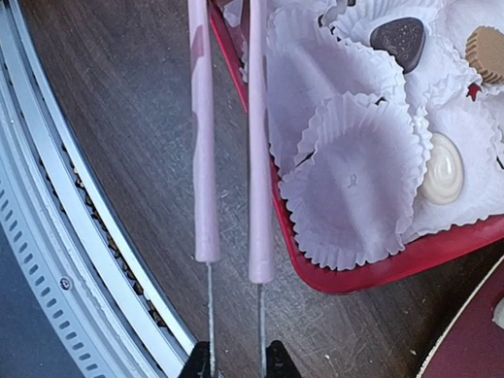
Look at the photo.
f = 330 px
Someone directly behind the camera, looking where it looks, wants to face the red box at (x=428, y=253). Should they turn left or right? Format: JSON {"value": "right"}
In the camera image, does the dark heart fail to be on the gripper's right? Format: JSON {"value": "no"}
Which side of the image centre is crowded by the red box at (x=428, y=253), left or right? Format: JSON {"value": "right"}
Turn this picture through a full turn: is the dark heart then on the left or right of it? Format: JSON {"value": "right"}
